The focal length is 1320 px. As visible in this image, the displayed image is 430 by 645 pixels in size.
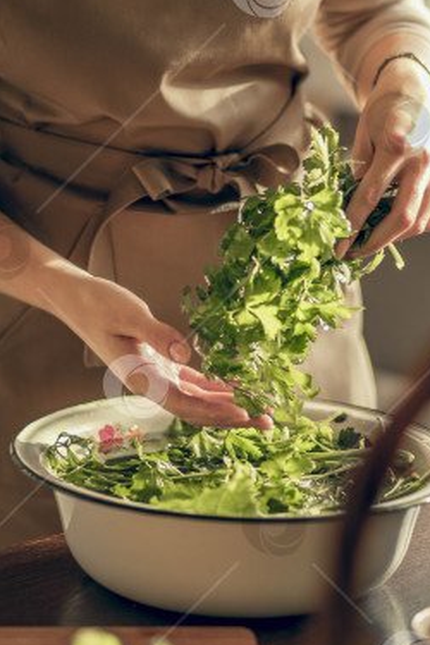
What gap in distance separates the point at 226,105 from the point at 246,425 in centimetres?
47

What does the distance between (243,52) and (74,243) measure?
0.95ft

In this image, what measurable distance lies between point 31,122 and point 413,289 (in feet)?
5.35

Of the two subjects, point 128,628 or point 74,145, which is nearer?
point 128,628

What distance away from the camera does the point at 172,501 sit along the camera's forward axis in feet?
3.44

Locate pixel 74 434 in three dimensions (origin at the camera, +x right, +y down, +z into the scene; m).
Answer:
(-0.12, 0.10, 1.18)

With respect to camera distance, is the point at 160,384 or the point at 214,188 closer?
the point at 160,384

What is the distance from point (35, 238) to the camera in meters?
1.49

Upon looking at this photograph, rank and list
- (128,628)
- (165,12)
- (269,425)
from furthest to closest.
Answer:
(165,12)
(269,425)
(128,628)

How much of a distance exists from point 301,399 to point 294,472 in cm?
14

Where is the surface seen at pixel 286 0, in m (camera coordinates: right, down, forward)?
(0.08, -0.36, 1.46)

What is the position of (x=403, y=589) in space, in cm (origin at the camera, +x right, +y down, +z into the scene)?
(15, 22, 109)

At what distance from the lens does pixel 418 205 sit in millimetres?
1305

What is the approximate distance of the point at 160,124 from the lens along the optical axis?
1.46 metres

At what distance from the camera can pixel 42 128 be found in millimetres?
1500

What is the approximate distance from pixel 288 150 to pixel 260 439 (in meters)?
0.48

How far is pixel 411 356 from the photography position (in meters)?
2.99

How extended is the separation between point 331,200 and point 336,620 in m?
0.51

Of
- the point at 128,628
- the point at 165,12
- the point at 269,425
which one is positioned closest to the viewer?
the point at 128,628

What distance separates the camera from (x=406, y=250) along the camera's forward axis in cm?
294

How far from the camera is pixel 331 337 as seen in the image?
158 cm

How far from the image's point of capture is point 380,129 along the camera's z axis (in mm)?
1378
